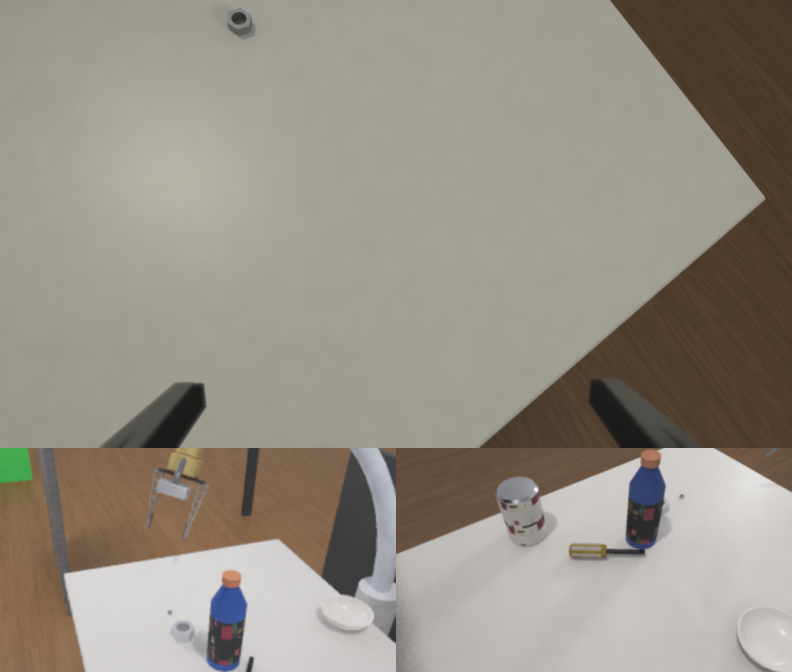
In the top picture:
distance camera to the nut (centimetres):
20.7
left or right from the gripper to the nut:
left
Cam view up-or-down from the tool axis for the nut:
up
